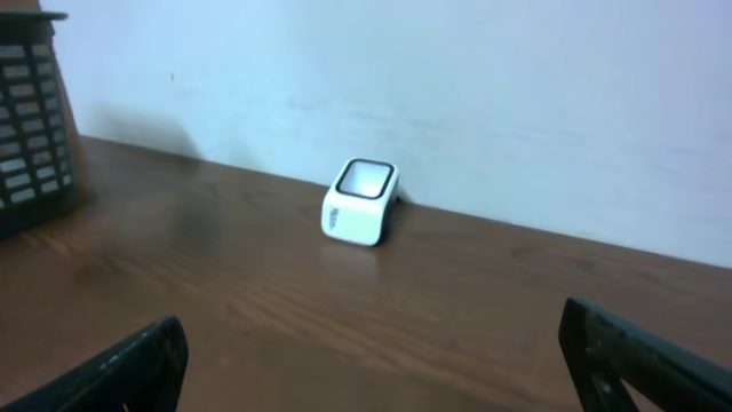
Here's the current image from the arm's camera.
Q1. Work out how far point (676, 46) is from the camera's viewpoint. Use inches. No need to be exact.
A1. 17 inches.

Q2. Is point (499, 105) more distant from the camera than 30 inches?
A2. No.

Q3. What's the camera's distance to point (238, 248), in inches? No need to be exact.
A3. 20 inches.

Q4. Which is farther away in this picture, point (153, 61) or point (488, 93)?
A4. Point (153, 61).

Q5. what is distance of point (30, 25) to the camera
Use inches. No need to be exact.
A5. 17 inches.

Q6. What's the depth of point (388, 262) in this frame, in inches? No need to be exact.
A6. 19 inches.

